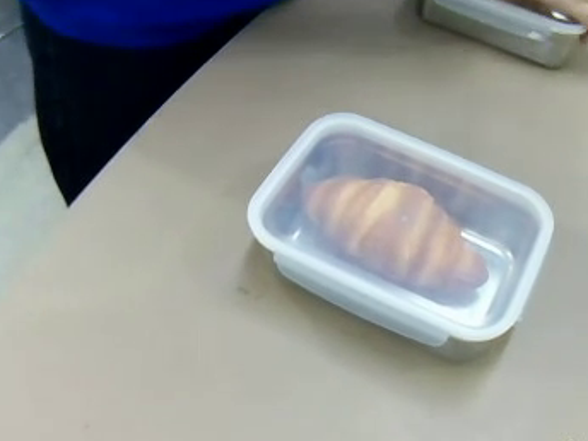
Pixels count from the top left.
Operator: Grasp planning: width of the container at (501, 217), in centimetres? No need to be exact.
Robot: 13 centimetres
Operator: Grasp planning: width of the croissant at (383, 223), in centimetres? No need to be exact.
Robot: 7 centimetres
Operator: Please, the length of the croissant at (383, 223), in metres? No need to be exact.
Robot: 0.15 metres
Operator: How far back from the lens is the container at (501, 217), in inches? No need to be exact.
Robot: 18 inches
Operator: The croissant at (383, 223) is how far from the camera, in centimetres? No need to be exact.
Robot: 43 centimetres
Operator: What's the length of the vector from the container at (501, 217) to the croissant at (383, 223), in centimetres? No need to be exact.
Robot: 9 centimetres
